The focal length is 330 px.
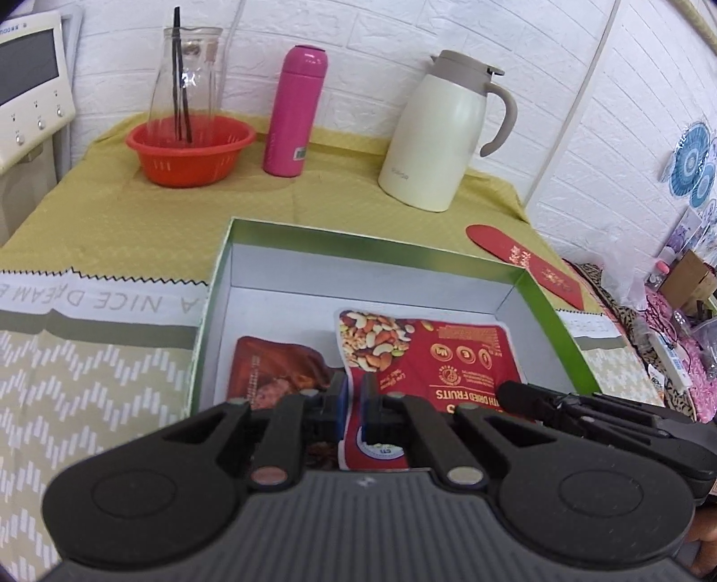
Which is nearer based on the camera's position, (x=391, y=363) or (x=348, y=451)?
(x=348, y=451)

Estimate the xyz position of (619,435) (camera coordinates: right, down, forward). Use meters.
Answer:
(0.114, 0.064, 0.111)

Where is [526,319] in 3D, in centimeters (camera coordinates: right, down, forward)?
(15.6, 2.2, 30.6)

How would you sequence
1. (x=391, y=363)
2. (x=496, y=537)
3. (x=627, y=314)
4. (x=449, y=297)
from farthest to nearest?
(x=627, y=314), (x=449, y=297), (x=391, y=363), (x=496, y=537)

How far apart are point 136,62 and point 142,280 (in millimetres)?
414

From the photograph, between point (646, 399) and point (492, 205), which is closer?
point (646, 399)

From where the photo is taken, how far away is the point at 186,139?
1.193 feet

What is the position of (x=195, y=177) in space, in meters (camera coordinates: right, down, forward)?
(-0.218, -0.150, 0.358)

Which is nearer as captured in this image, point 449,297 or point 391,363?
point 391,363

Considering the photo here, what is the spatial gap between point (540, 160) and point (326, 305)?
24.70 inches

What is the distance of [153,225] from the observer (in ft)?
0.97

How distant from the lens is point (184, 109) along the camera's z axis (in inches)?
13.01

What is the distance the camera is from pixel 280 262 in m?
0.26

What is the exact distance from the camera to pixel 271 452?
6.5 cm

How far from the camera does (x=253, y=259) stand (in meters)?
0.26

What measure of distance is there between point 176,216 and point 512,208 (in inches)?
24.69

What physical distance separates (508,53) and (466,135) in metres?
0.23

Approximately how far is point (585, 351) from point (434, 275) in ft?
0.82

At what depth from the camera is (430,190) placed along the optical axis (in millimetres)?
502

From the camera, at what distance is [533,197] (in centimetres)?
69.3

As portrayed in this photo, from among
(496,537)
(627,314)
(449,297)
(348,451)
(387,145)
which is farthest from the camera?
(627,314)

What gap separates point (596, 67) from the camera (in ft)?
1.51

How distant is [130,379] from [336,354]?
0.515 ft
